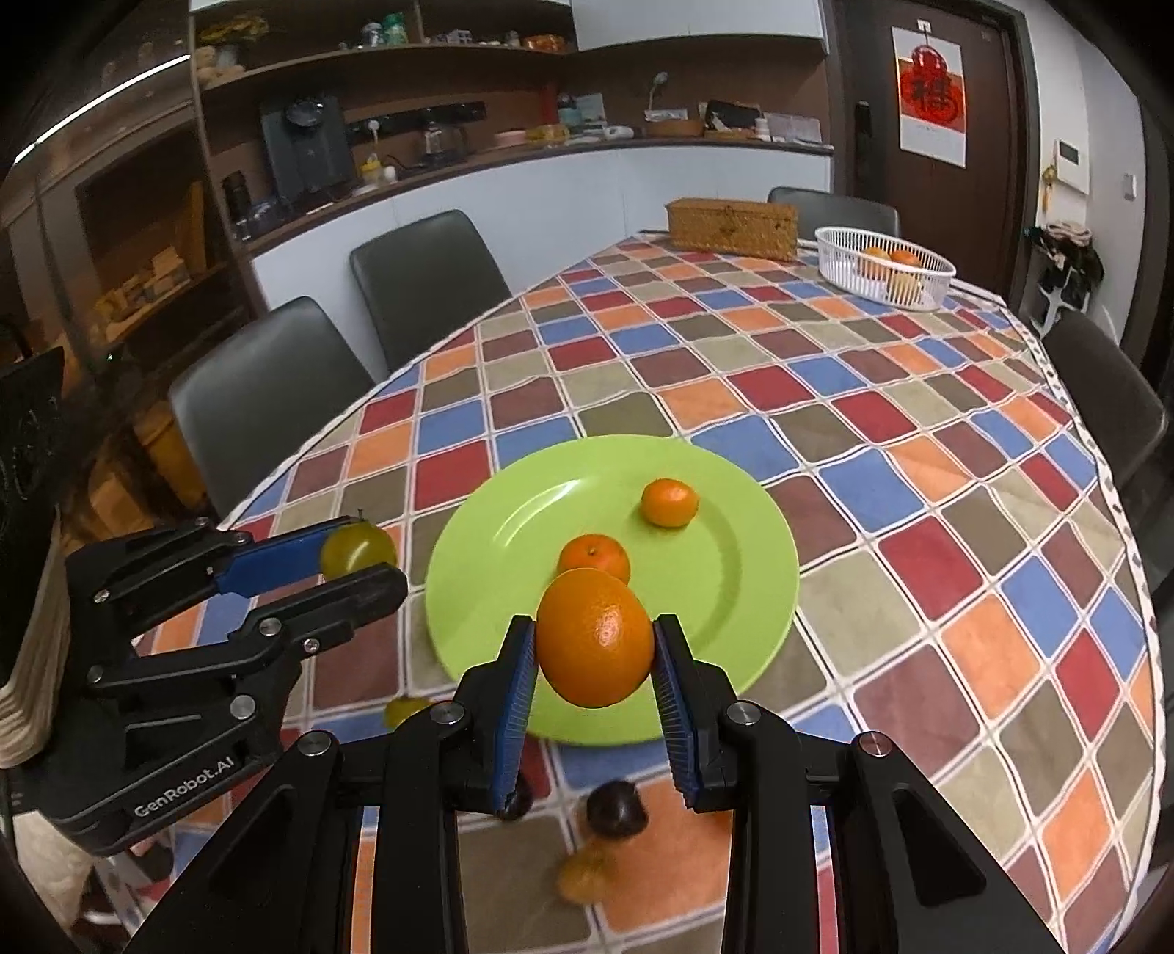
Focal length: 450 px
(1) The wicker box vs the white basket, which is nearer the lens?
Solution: the white basket
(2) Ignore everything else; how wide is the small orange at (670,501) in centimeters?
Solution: roughly 3.5 centimetres
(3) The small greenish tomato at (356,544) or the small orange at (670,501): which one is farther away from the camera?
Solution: the small orange
